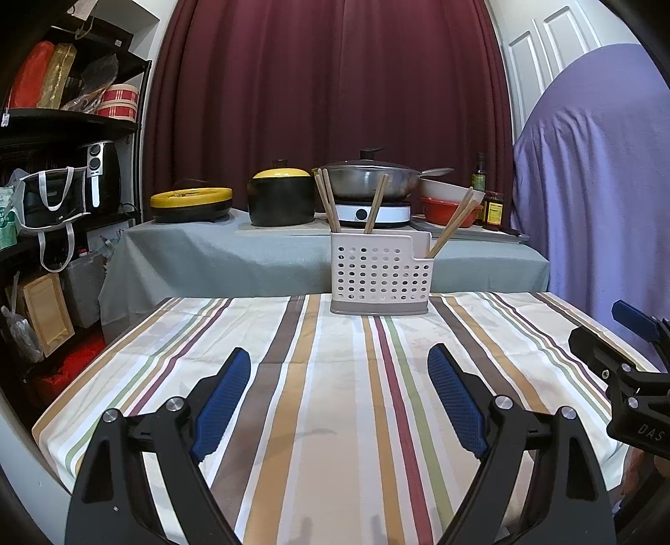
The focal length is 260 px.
Does the spot at (467, 346) appear closer to the camera than the spot at (401, 180) in this picture? Answer yes or no.
Answer:
yes
Give me the range from the camera to the spot at (297, 240).
Answer:
64.3 centimeters
What's the camera's distance to the spot at (383, 320)?
Answer:
44.2 centimeters
Estimate the depth separation of the spot at (283, 93) relative to the spot at (473, 214).
Answer:
19.6 centimeters
How far off is the spot at (473, 214) from the spot at (383, 320)?
Answer:
51.4 centimeters
